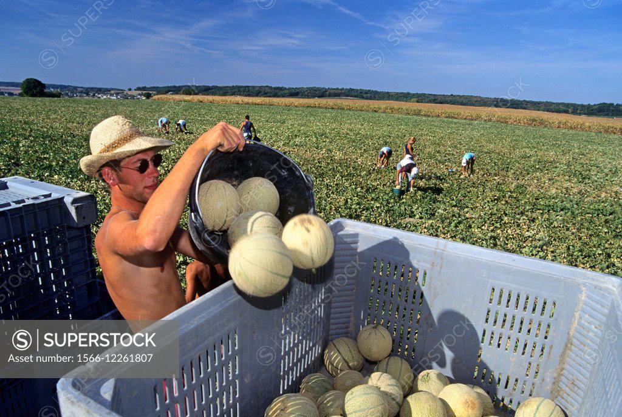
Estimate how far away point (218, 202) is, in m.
2.16
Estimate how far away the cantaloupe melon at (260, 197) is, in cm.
233.2
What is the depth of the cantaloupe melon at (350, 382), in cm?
277.7
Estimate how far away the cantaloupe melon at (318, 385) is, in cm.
272.1
